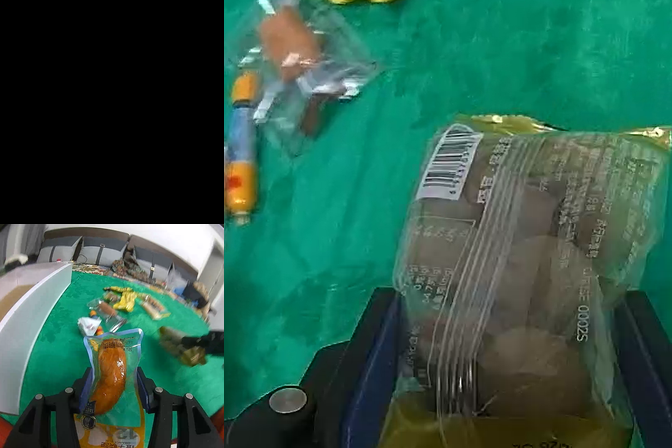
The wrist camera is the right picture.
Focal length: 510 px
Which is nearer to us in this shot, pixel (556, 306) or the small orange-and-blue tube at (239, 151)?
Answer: pixel (556, 306)
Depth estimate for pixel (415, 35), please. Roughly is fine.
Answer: 26 cm
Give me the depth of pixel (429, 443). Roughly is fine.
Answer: 11 cm
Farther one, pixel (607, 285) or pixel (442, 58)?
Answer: pixel (442, 58)
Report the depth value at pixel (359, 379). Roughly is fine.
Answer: 9 cm
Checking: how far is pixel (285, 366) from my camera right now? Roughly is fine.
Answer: 24 cm
